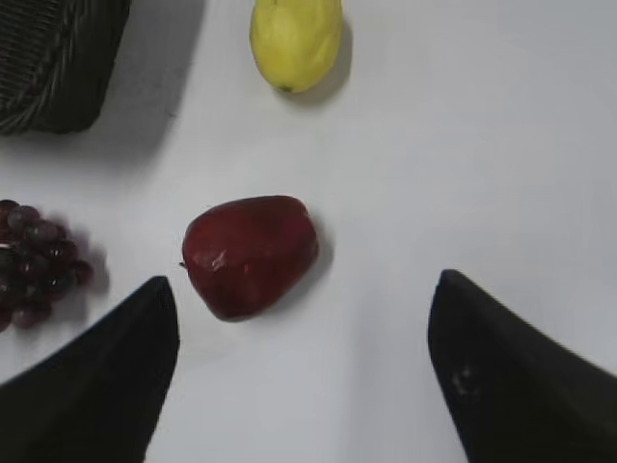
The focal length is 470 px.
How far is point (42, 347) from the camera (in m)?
0.33
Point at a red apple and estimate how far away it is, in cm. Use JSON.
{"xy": [249, 255], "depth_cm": 25.8}
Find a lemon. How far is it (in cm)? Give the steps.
Pixel: (296, 40)
Edges: (251, 46), (340, 46)
Size in the image = 340 - 251 = 89 px
Actual size ≈ 5.8 cm
Depth = focal length * actual size / size in the image = 470 * 5.8 / 89 = 30.6 cm
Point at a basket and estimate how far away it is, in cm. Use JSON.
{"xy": [54, 68], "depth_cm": 27.6}
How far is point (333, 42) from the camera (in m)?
0.30
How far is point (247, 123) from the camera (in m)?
0.34
